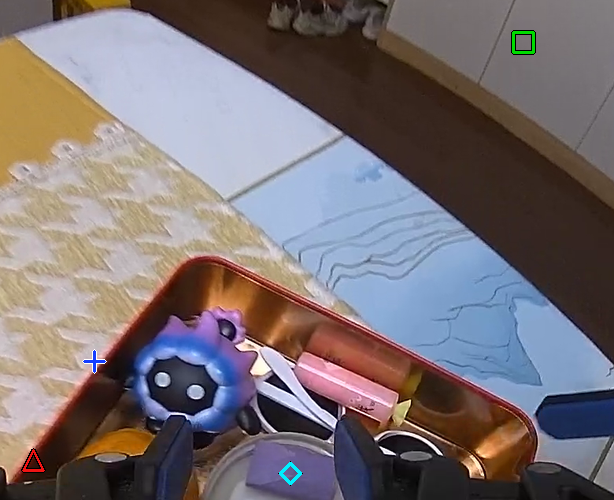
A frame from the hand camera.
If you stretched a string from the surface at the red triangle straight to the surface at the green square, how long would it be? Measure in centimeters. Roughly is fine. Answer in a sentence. The direct distance between the surface at the red triangle and the surface at the green square works out to 189 cm.
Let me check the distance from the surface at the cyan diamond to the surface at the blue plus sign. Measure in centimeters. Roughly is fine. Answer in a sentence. The straight-line distance between the surface at the cyan diamond and the surface at the blue plus sign is 12 cm.
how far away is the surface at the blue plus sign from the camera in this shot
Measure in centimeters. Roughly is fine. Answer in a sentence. The camera is separated from the surface at the blue plus sign by 29 cm.
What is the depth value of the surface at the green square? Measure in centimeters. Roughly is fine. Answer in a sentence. The depth of the surface at the green square is 173 cm.
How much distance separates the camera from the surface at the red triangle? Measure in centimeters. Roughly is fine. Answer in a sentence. The surface at the red triangle lies at roughly 19 cm from the camera.
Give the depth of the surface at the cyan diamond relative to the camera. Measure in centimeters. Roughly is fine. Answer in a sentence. Seen from the camera, the surface at the cyan diamond lies at a depth of 23 cm.
